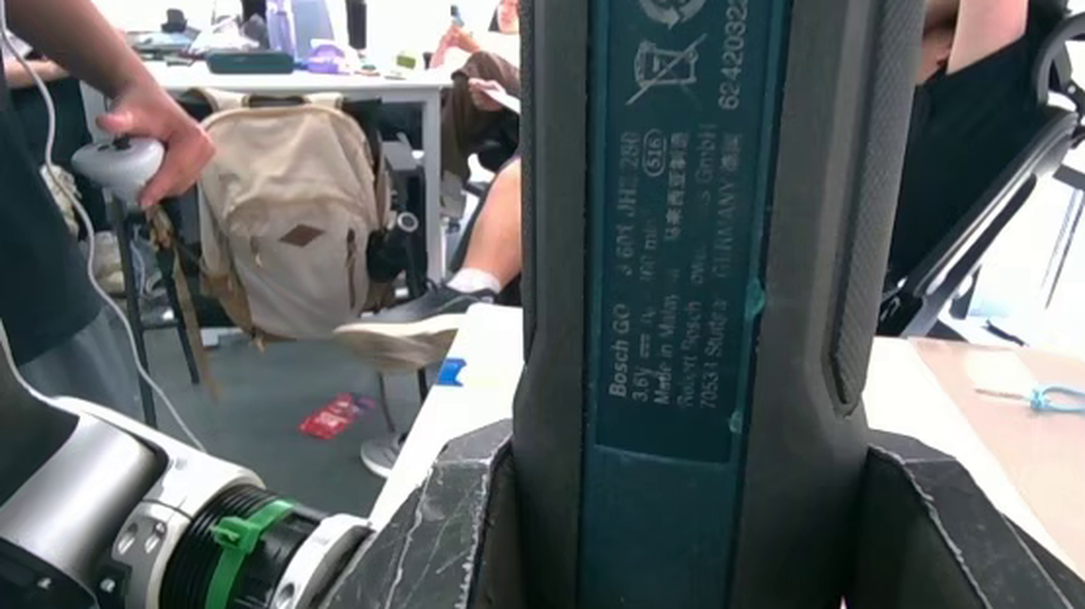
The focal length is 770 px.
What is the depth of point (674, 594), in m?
0.075
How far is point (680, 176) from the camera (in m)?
0.062
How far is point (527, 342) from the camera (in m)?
0.074
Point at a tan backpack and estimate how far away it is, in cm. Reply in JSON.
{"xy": [295, 217], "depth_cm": 119.6}
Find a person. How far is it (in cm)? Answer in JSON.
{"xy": [172, 131], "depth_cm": 70.4}
